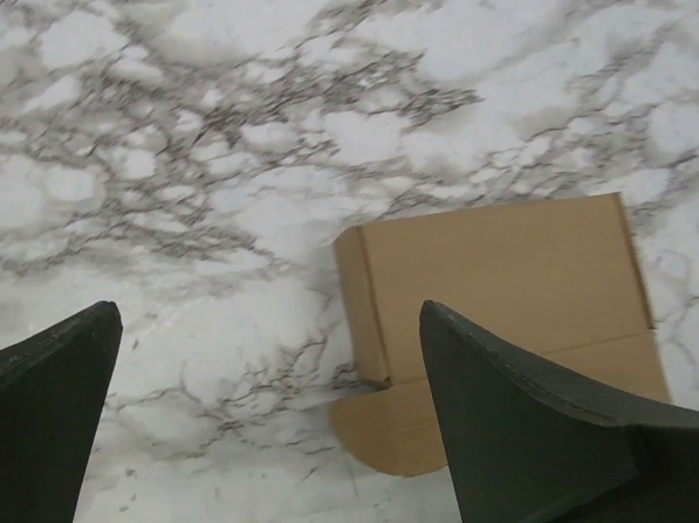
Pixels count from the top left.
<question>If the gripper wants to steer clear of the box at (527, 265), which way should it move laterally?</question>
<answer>left</answer>
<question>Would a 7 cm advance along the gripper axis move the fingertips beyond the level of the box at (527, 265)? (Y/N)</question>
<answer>N</answer>
